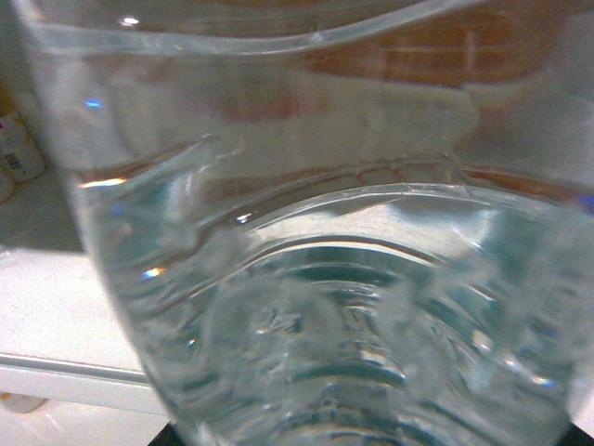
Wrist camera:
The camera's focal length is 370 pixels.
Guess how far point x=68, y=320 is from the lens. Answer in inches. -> Point x=68, y=320 sits about 14.2 in away.
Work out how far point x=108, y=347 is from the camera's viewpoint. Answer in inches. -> Depth: 13.1 in.
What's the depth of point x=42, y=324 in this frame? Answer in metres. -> Looks like 0.357 m.
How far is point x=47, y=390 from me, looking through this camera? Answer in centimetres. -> I'd say 31.6 cm.
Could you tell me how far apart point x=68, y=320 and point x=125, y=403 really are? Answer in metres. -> Close to 0.115 m.
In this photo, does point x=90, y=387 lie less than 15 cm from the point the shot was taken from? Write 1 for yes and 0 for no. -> 0
